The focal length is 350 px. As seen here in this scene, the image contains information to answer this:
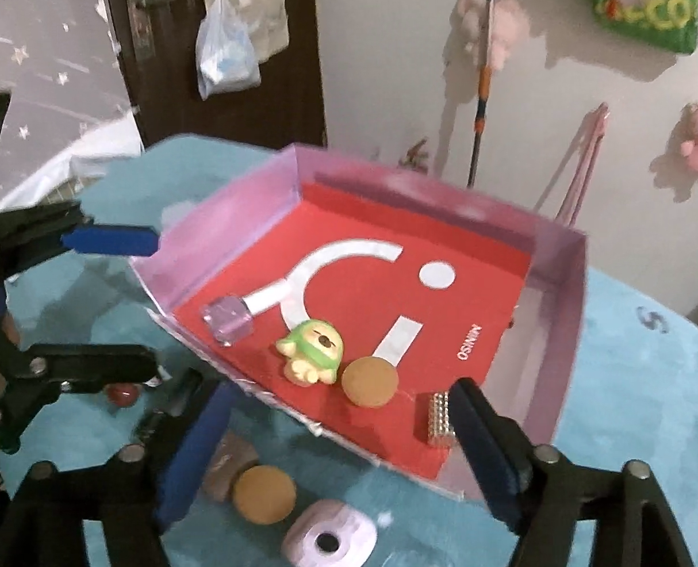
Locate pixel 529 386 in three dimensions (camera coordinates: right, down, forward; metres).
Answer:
(0.137, 0.077, 0.235)

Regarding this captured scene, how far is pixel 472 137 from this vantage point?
3.714 ft

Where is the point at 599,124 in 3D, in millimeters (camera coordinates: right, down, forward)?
(755, -480, 782)

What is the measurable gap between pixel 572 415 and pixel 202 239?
0.35 meters

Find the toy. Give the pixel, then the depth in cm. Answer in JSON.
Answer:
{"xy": [311, 345], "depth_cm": 22.9}

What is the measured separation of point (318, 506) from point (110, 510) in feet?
0.50

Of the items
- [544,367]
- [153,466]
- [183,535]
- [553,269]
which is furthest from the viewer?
[553,269]

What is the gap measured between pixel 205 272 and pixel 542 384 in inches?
12.07

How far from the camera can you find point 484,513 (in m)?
0.17

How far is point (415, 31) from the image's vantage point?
96.4cm

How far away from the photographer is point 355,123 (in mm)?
1372

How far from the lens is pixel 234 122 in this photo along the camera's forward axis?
1038mm

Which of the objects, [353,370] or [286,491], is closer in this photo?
[286,491]

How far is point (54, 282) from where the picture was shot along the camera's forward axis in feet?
1.12

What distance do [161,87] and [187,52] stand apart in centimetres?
13.0

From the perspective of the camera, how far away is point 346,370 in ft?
0.77

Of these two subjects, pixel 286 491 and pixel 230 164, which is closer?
pixel 286 491

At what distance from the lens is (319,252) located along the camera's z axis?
0.34 m
